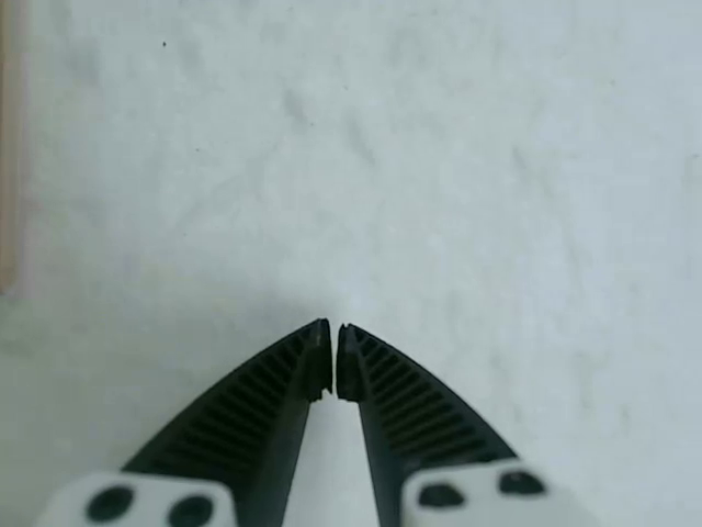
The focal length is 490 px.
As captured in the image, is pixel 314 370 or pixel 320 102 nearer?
pixel 314 370

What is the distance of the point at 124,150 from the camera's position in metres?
0.136

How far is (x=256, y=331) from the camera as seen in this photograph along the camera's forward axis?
14.1 cm

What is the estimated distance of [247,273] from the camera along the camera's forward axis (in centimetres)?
14.1

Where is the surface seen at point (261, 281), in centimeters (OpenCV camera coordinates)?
(-2.9, 0.5, 14.2)

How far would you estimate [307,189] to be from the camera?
0.145m

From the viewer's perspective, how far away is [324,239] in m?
0.146

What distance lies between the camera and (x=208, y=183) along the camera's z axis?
0.139m

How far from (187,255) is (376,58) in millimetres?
81

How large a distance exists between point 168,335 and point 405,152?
8.7cm

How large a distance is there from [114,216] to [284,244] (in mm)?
46

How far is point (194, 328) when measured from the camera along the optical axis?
0.451ft

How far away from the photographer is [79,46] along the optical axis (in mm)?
134

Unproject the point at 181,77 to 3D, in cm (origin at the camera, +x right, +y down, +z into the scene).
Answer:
(-5.0, -5.2, 13.8)

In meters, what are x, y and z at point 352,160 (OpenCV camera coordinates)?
(-0.003, -0.031, 0.149)

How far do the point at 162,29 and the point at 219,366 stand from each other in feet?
0.311

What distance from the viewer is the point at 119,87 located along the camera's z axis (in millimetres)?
136

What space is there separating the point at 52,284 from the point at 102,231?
0.74 inches
